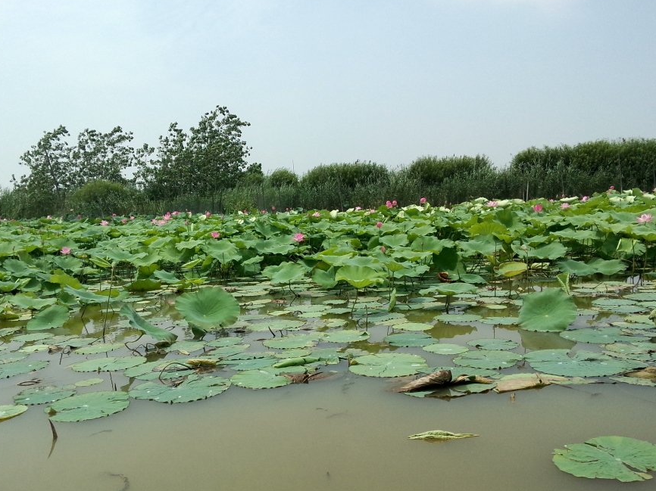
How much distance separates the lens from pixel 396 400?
4.63 ft

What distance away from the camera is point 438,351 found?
1827 millimetres

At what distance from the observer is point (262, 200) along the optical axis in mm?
12767

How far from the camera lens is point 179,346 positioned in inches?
79.5

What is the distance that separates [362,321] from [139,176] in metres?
18.1

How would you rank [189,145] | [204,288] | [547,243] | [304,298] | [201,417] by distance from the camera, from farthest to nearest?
[189,145]
[547,243]
[304,298]
[204,288]
[201,417]

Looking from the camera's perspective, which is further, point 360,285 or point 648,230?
point 648,230

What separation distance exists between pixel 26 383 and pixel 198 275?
1.87 metres

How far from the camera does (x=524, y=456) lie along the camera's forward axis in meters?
1.08

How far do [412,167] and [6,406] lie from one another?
49.4 ft

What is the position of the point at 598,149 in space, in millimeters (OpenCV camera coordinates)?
(7571, -2688, 15495)

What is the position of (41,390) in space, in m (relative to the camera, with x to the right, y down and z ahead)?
(-0.85, 0.43, 1.56)

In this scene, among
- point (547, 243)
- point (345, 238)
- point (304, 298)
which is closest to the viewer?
point (304, 298)

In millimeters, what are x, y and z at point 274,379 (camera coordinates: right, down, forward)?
(-158, 395, 1577)

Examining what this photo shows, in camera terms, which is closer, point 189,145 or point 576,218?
point 576,218

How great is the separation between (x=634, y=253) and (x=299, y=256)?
236cm

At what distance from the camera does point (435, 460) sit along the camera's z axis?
108cm

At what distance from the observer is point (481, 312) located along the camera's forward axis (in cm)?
246

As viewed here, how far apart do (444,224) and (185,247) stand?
205 cm

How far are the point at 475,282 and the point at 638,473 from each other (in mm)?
2185

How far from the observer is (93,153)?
23.6 meters

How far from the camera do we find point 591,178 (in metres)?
13.6
